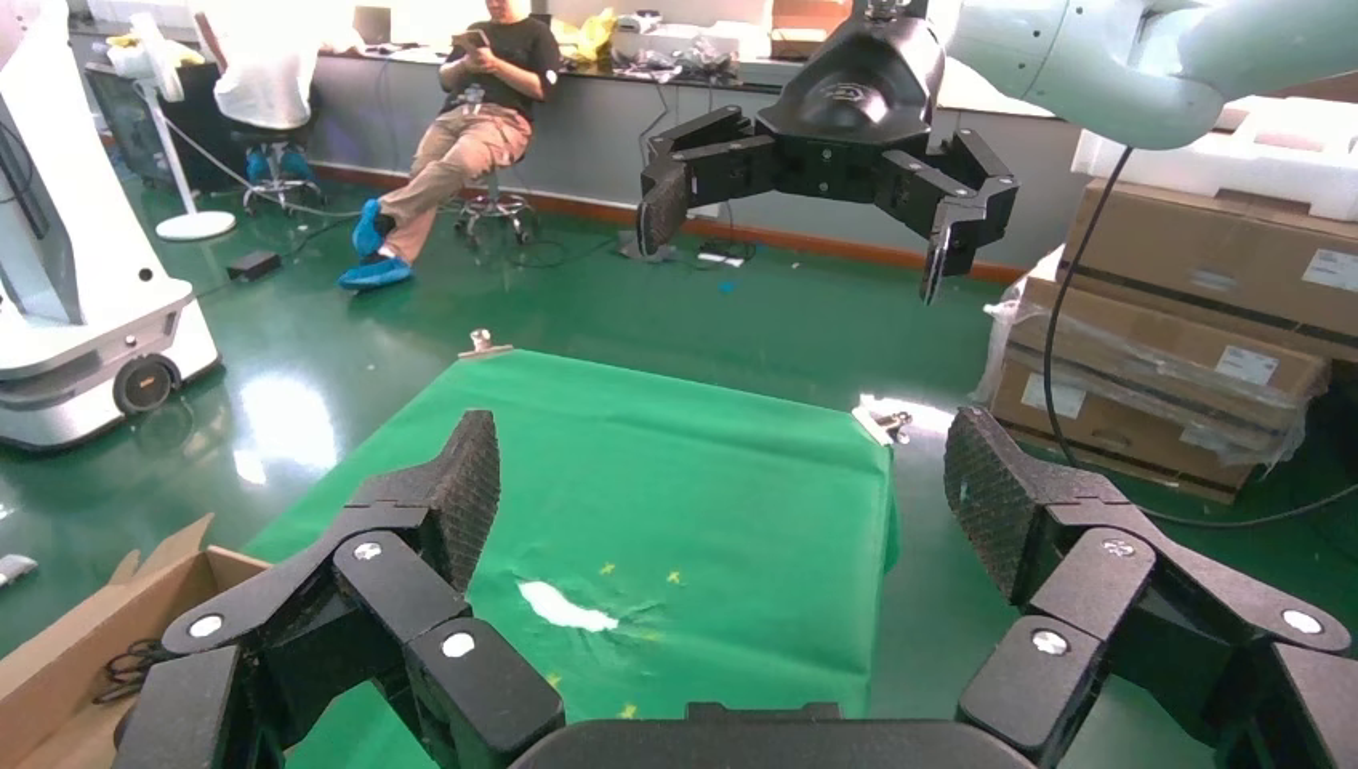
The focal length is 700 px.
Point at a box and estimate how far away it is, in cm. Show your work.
Pixel: (1232, 263)
Endpoints: (1214, 323), (1249, 198)
Size in pixels = √((1249 - 1214)² + (323 - 198)²) = 130 px
Actual size ≈ 28.2 cm
Depth = focal length · actual size / size in pixels = 700 · 28.2 / 130 = 151.8 cm
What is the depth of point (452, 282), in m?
2.87
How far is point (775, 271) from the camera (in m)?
3.03
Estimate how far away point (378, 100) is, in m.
3.57
